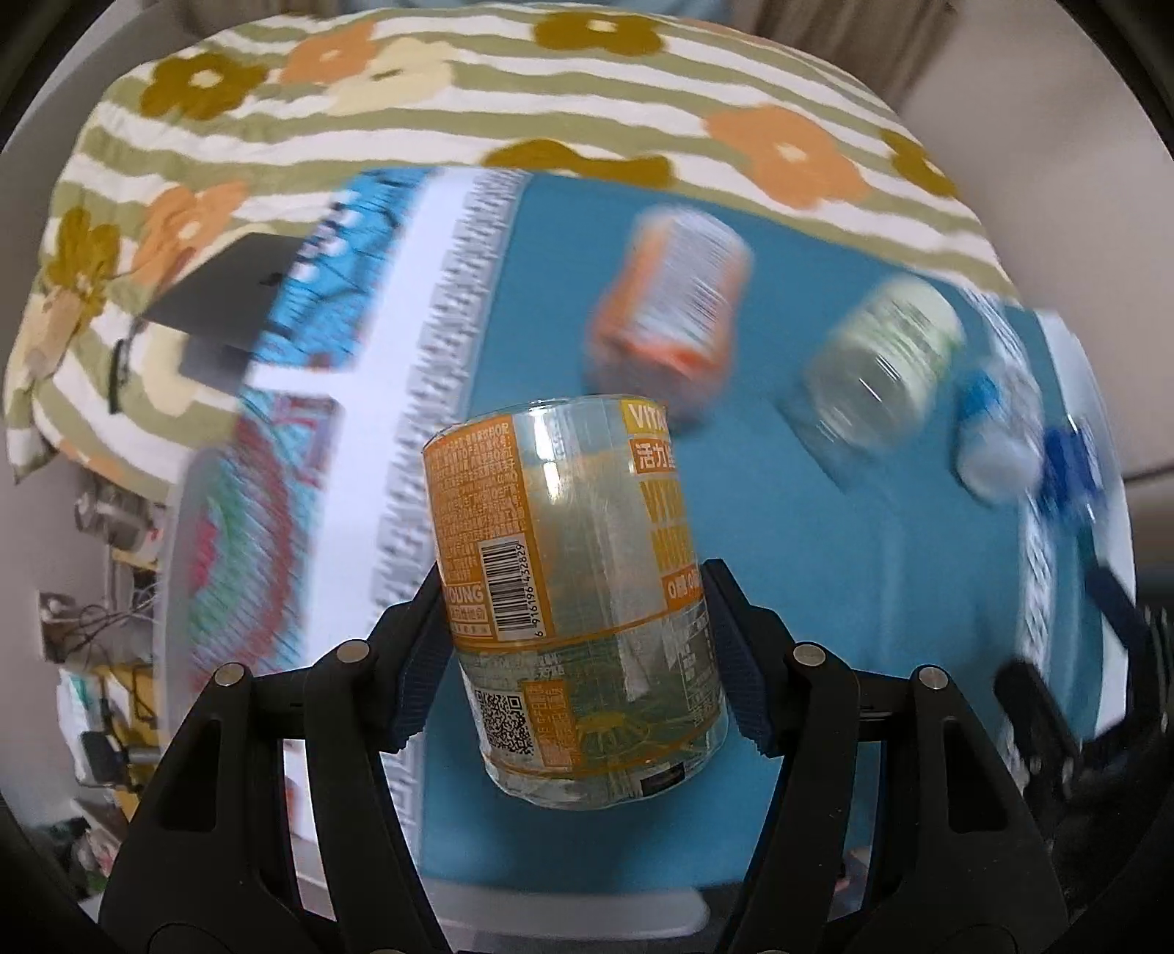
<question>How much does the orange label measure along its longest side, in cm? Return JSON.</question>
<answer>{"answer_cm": 4.2}</answer>
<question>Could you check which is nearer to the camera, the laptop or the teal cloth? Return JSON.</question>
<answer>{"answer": "teal cloth"}</answer>
